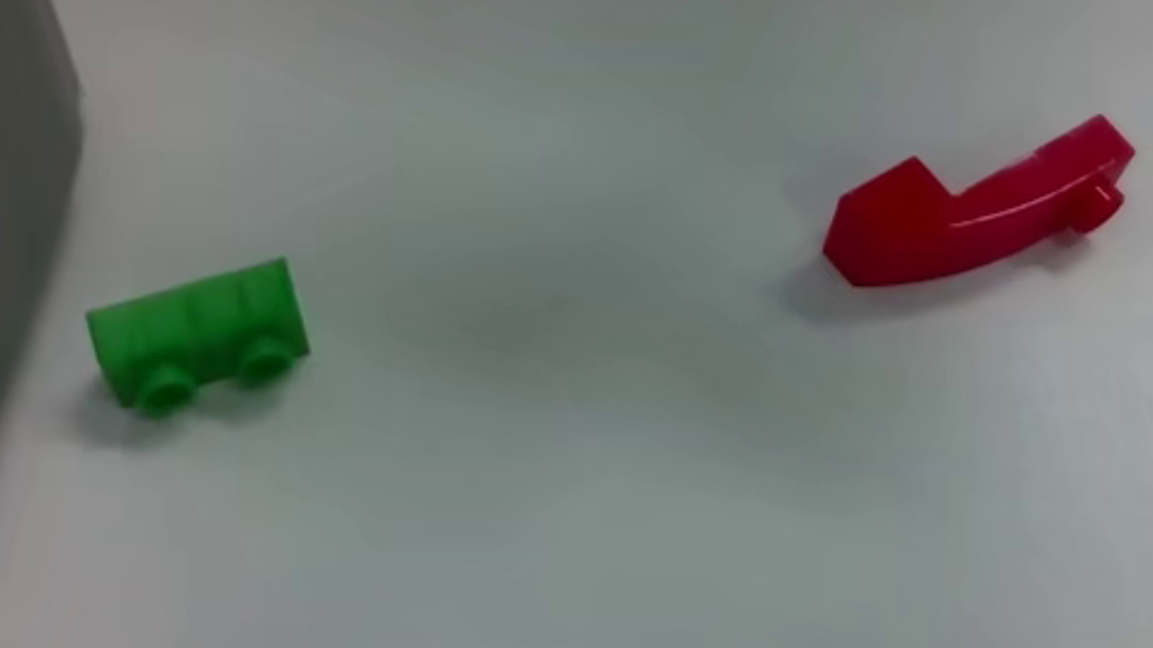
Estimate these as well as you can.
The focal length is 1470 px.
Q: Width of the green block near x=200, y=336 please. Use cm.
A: 1.7 cm
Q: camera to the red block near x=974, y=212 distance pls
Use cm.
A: 23.6 cm
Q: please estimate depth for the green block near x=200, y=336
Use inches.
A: 8.9 in
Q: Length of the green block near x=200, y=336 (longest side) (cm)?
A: 3.1 cm
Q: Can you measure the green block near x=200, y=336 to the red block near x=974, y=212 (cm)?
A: 12.3 cm
